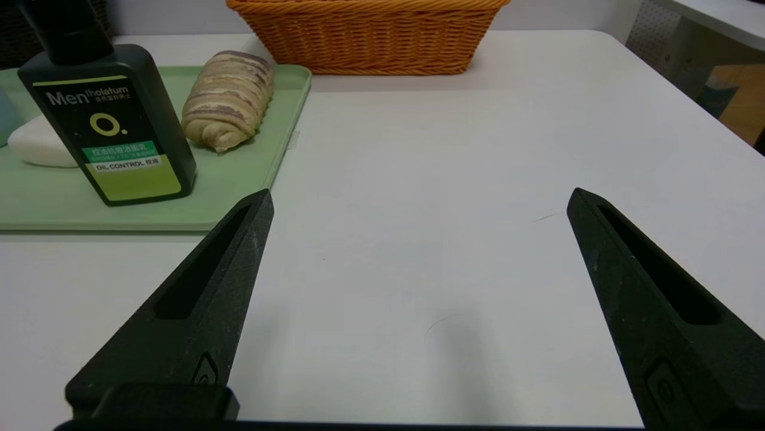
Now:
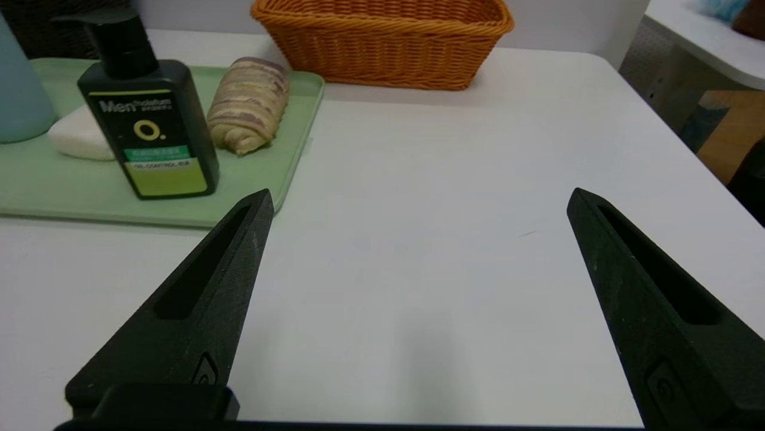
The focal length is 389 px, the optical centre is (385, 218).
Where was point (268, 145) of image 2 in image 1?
[250, 140]
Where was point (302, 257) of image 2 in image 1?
[288, 259]
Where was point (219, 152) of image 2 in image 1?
[195, 150]
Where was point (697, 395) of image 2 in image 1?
on the gripper
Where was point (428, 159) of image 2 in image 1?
[426, 145]
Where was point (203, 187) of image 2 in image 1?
[177, 188]
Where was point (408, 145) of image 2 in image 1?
[404, 132]
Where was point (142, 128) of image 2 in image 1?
[99, 122]
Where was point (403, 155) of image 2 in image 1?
[399, 143]
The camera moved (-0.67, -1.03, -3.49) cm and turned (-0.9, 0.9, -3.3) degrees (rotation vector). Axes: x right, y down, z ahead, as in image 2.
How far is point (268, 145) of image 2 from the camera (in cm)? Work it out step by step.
Same point in image 1: (250, 140)
Lens distortion: small
Without the rotation = (250, 140) rotated by (0.9, -0.9, 3.3) degrees = (248, 125)
Parallax in x = 248 − 268 = -20 px
Pixels from centre = 248 − 385 = -137 px
Depth = (focal length × move right − pixels from centre × move ahead) / parallax = (389 × (-0.67) − (-137) × (-3.49)) / (-20) = (-260.63 − 478.13) / (-20) = -738.76 / (-20) = 36.9 cm
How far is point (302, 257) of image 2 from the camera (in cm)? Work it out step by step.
Same point in image 1: (288, 259)
Lens distortion: small
Without the rotation = (288, 259) rotated by (0.9, -0.9, 3.3) degrees = (280, 247)
Parallax in x = 280 − 302 = -22 px
Pixels from centre = 280 − 385 = -105 px
Depth = (focal length × move right − pixels from centre × move ahead) / parallax = (389 × (-0.67) − (-105) × (-3.49)) / (-22) = (-260.63 − 366.45) / (-22) = -627.08 / (-22) = 28.5 cm
